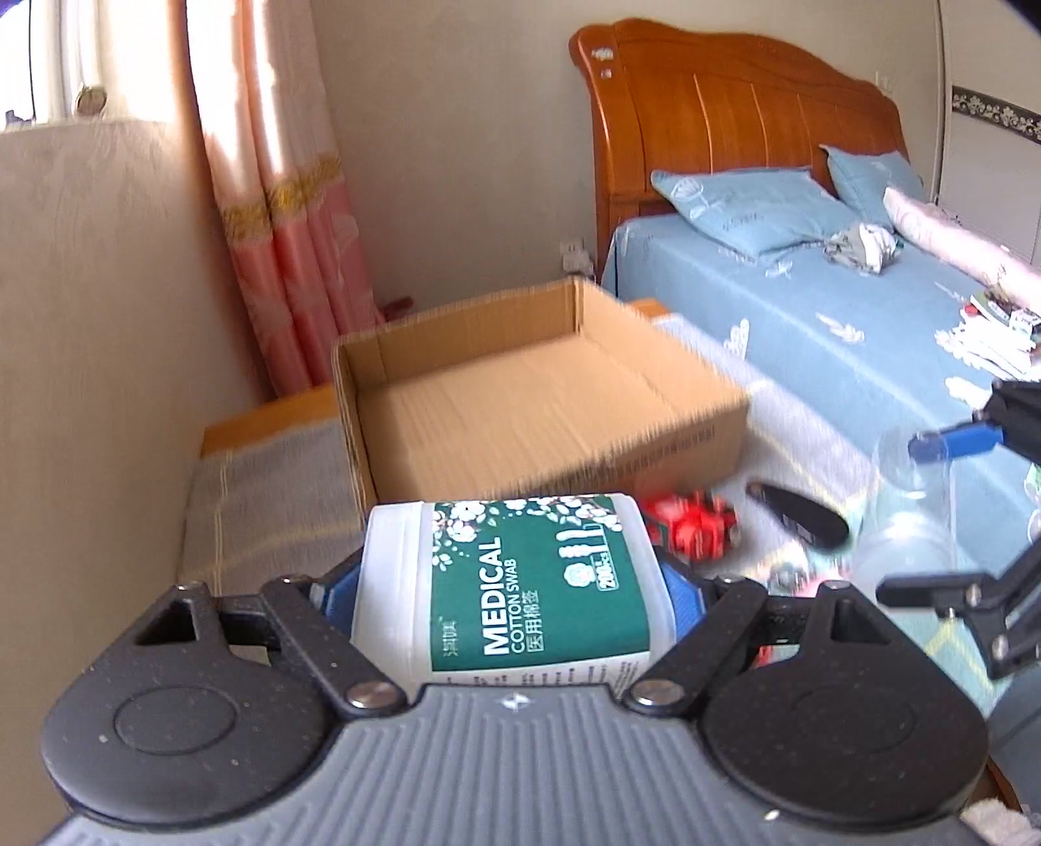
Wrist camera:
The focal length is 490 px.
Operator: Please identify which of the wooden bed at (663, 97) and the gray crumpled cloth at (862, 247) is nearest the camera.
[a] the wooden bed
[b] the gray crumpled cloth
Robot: [b] the gray crumpled cloth
